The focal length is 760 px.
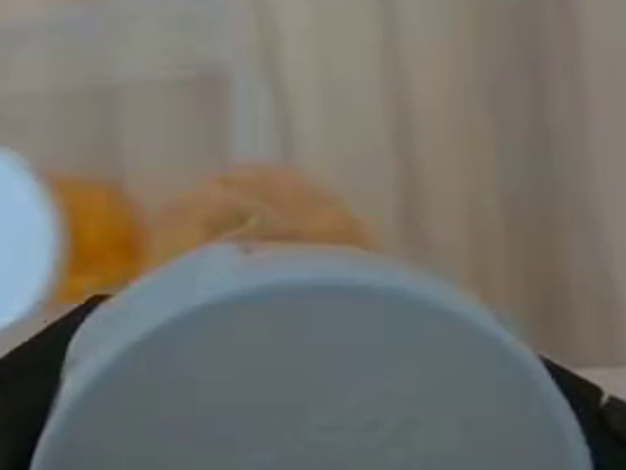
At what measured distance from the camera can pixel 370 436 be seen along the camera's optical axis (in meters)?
0.067

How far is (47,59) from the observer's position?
0.825ft

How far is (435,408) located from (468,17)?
19.0cm

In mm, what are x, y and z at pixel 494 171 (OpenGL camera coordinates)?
(53, 19, -237)

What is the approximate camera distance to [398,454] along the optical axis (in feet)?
0.220

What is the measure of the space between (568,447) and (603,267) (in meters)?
0.178

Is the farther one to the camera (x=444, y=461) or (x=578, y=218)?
(x=578, y=218)

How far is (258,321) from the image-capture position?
0.064 meters

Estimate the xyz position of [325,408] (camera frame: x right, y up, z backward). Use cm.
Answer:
(0.1, -1.5, -6.6)

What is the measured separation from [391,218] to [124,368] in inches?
7.23

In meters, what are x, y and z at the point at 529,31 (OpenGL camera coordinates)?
(0.063, 0.061, -0.234)

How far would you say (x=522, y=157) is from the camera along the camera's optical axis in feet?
0.776

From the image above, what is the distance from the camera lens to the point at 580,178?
0.235m

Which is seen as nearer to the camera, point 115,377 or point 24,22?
point 115,377

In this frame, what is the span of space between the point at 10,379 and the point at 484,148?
187mm

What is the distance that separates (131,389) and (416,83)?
191mm

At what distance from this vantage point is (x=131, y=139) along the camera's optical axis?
0.815 ft

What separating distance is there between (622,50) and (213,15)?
0.123 m

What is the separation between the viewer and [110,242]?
215mm

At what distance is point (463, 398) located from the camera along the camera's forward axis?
6.7 centimetres

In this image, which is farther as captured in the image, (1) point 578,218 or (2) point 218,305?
(1) point 578,218
